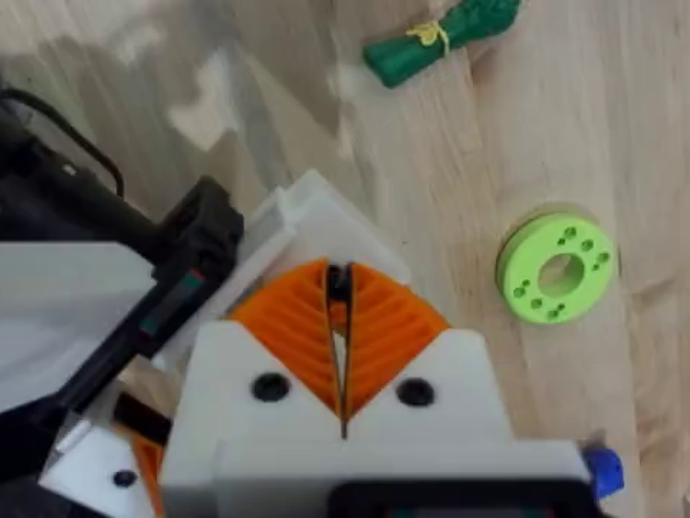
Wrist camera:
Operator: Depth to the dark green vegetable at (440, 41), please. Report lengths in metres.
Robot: 0.324
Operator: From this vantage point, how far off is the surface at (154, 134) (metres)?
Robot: 0.342
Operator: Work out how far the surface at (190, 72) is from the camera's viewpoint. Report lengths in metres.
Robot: 0.330
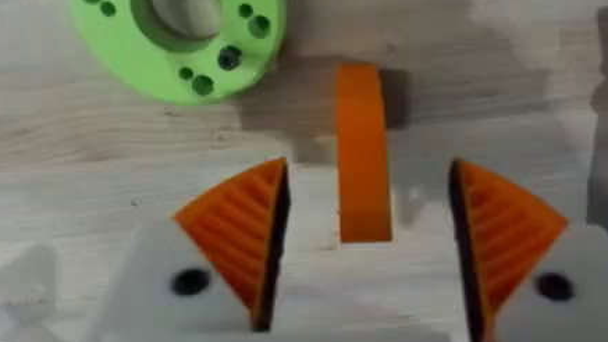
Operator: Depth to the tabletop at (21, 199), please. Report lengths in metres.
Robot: 0.298
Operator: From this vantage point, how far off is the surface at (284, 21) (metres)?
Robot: 0.220
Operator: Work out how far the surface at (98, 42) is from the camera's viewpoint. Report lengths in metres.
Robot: 0.227
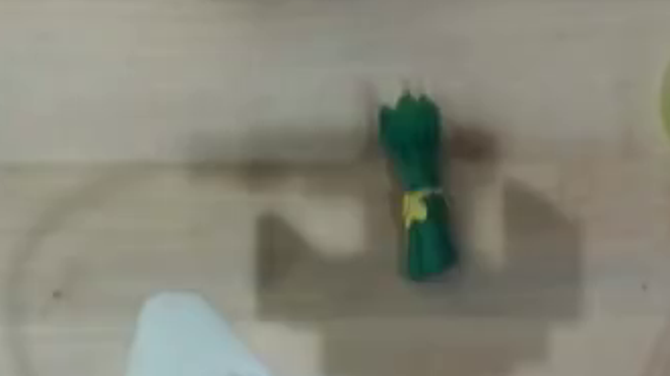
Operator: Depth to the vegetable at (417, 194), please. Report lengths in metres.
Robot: 0.420
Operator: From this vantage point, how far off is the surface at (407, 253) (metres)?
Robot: 0.425
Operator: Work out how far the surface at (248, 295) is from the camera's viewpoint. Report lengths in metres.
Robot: 0.431
